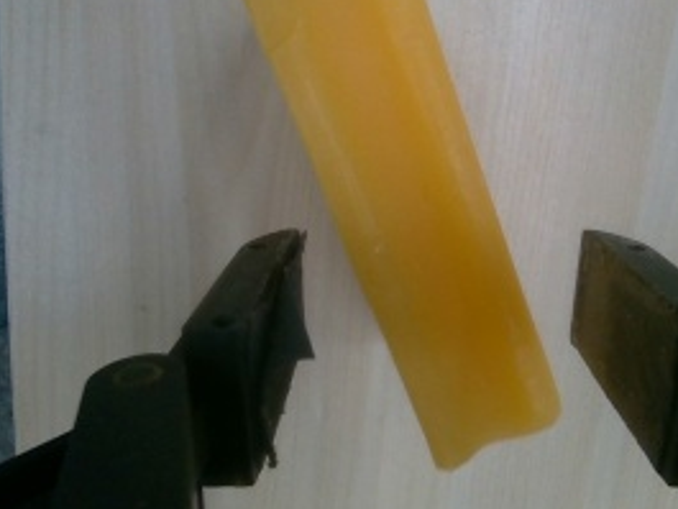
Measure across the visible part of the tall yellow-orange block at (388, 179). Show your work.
True span ~ 3.0 cm
Edges: (331, 203), (471, 146)
Span in pixels = sqrt((471 - 331)**2 + (203 - 146)**2) = 151 px
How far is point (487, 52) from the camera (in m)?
0.16
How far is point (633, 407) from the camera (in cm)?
8.5
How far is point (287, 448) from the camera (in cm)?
18.7
